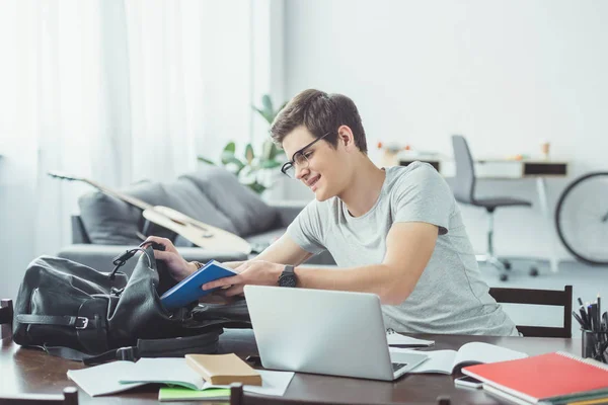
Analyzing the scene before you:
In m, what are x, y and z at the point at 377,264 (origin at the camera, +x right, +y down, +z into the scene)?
(0.15, 0.12, 1.64)

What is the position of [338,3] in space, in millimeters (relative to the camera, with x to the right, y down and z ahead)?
(296, -1686, 6945)

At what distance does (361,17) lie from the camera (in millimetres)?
6875

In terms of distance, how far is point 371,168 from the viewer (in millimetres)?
1918

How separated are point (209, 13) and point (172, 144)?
3.70 ft

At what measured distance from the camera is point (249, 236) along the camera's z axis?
4.77 metres

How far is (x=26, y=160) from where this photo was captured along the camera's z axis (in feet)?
12.4

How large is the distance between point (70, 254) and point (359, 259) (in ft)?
5.49

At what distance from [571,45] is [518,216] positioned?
1.42 meters

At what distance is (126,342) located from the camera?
1.51 m

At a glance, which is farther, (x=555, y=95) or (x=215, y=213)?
(x=555, y=95)

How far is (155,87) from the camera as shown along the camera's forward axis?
15.8ft

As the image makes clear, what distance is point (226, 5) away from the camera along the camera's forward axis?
606 cm

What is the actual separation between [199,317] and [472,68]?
544cm

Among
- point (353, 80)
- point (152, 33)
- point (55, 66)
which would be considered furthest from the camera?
point (353, 80)

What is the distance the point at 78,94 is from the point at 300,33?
10.9 feet

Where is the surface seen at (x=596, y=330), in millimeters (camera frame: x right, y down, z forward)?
(510, 224, 1431)

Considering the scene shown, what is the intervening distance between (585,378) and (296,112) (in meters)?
0.86

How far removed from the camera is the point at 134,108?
459cm

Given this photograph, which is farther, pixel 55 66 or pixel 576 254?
pixel 576 254

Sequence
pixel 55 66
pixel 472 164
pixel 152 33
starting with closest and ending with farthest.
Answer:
pixel 55 66
pixel 152 33
pixel 472 164

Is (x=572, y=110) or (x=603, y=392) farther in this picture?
(x=572, y=110)

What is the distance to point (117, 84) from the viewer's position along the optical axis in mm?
4305
